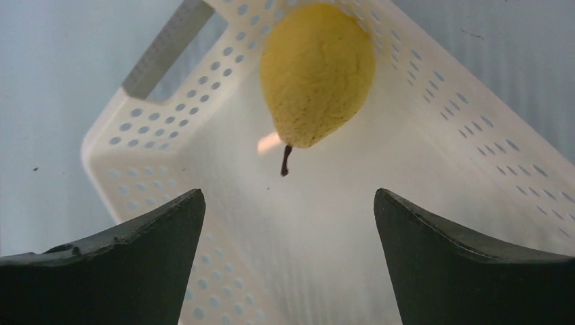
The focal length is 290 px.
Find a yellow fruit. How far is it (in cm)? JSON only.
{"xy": [317, 71], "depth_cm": 16.3}
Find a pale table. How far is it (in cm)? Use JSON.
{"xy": [47, 81], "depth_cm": 36.0}
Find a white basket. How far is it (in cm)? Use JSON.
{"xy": [135, 125], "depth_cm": 21.6}
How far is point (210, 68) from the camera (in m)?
0.22
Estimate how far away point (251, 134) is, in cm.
24.8
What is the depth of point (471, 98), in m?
0.14
